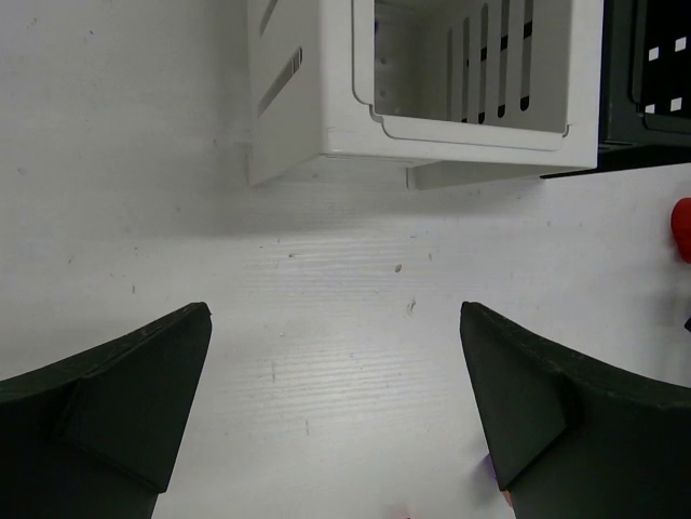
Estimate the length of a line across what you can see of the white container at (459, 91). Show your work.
True size ~ 14.4 cm
Edges: (252, 94), (598, 94)
Size in the image = 598 - 252 = 346 px
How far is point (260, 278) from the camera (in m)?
0.24
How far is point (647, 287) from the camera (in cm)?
36.1
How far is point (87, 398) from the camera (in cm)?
8.2
